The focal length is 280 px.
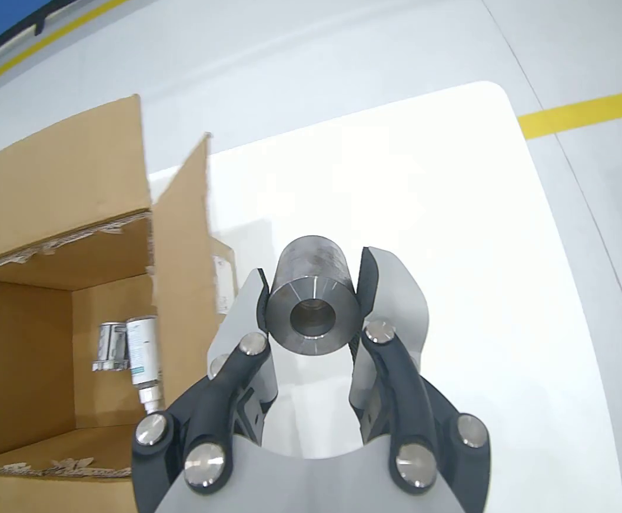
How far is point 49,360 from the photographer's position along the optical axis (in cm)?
41.4

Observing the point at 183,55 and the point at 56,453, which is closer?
the point at 56,453

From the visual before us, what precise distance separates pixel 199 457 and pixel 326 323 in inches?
2.46

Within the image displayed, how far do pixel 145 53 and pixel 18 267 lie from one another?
5.318ft

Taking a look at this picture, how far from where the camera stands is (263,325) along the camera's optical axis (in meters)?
0.102

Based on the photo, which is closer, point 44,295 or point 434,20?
point 44,295

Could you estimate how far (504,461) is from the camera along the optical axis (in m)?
0.297

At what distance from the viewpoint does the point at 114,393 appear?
16.05 inches

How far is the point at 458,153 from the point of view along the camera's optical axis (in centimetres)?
37.2

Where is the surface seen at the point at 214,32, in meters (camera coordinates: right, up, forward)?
(-0.482, 1.103, 1.372)

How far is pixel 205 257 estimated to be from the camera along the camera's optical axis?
185mm

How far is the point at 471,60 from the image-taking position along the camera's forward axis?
1.054 meters

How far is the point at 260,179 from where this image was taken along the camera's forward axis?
43.3 cm

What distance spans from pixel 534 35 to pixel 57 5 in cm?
265.6

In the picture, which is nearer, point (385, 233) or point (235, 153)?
point (385, 233)

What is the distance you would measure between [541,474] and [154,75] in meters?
1.898

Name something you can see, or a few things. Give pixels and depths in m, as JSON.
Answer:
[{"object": "cylinder", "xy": [310, 259], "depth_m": 0.116}]

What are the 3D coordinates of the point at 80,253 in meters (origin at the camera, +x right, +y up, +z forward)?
(-0.267, 0.002, 0.333)
